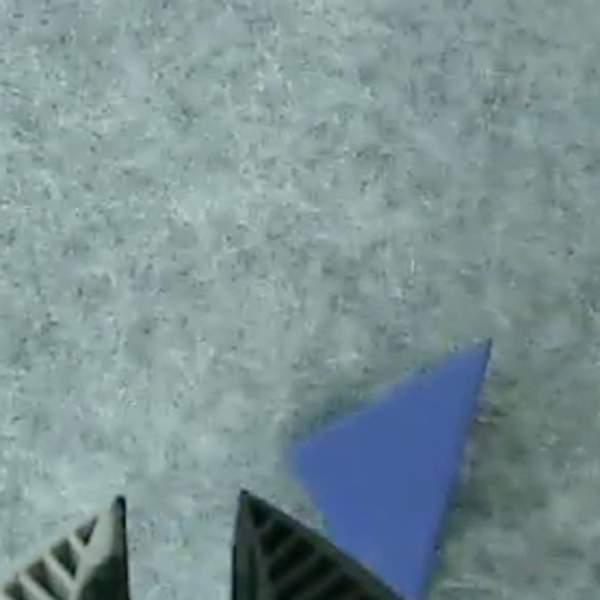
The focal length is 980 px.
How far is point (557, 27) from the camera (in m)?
0.224
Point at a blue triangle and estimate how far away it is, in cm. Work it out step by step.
Pixel: (377, 473)
Opposite edges: (313, 434), (456, 475)
Apparent size = √((456 - 313)² + (475 - 434)²) = 149 px
True size ≈ 3.0 cm
Depth = focal length × true size / apparent size = 980 × 3.0 / 149 = 19.7 cm
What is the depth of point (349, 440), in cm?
19.9
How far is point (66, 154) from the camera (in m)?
0.219
